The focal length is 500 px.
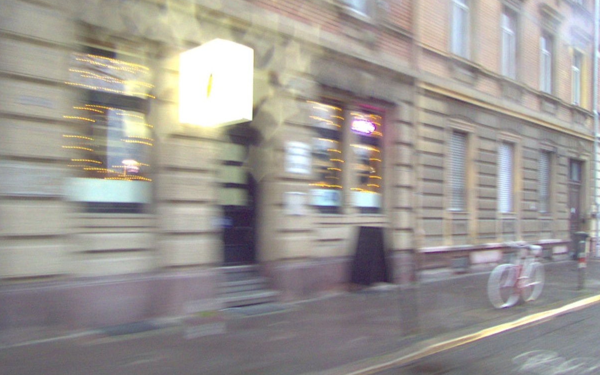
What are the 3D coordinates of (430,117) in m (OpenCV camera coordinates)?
(2.85, -1.48, 11.09)

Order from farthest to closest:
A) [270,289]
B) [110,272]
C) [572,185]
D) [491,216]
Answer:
[572,185] > [491,216] > [270,289] > [110,272]

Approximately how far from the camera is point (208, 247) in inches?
280

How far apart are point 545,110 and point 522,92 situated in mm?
1644

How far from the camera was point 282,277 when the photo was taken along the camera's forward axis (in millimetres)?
8007

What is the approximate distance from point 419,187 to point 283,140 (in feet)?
12.3

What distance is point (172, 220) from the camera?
22.1 ft

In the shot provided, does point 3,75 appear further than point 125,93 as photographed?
No

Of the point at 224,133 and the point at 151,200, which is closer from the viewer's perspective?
the point at 151,200

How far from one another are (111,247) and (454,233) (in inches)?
326

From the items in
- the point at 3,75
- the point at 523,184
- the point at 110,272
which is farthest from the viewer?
the point at 523,184

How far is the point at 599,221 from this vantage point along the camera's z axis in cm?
1839

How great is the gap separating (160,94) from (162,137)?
1.90 feet

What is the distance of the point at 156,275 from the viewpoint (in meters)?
6.67

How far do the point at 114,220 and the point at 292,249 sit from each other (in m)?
3.01

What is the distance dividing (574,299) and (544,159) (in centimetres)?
771

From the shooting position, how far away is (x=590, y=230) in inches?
710

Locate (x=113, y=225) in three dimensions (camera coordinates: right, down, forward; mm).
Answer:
(-2433, 472, 6376)

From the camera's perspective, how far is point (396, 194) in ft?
34.0

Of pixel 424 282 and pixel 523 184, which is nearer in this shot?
pixel 424 282

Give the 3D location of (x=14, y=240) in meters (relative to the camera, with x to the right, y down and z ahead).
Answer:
(-3.20, 0.57, 5.42)

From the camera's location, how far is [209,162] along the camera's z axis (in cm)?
717

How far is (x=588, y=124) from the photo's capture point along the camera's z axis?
1773cm
